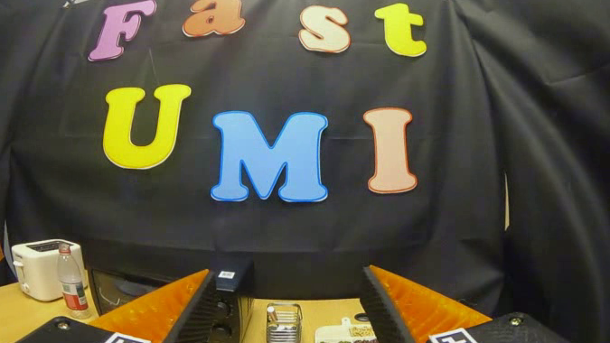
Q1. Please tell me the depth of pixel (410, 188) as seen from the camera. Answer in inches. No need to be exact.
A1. 33 inches.

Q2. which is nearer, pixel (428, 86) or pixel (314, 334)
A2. Pixel (314, 334).

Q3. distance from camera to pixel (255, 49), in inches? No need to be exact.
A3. 34 inches.

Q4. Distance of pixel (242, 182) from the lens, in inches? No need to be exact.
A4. 32 inches.

